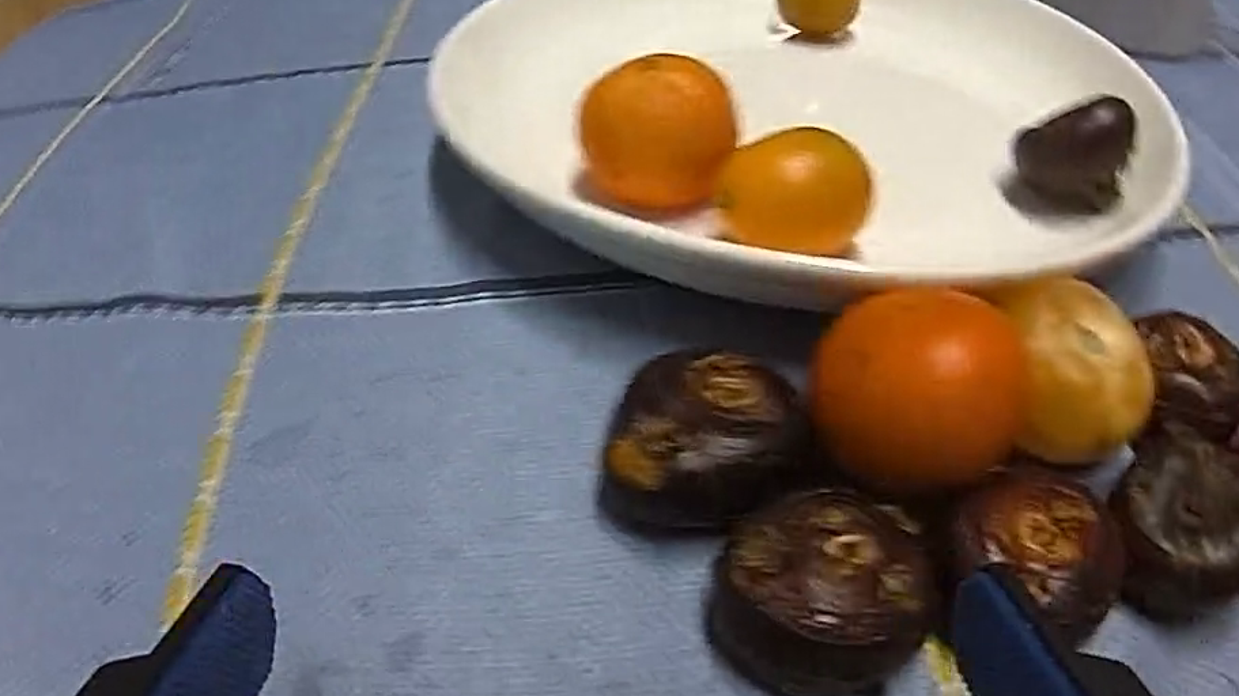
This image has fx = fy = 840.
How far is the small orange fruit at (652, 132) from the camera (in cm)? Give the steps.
True span ≈ 4.3 cm
Opposite edges: (578, 132), (736, 132)
Span in the image = 736 − 578 = 158 px
Distance from the camera = focal length × true span / span in the image = 840 × 4.3 / 158 = 22.9 cm
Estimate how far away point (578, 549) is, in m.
0.169
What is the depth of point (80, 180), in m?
0.296
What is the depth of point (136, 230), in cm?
26.5
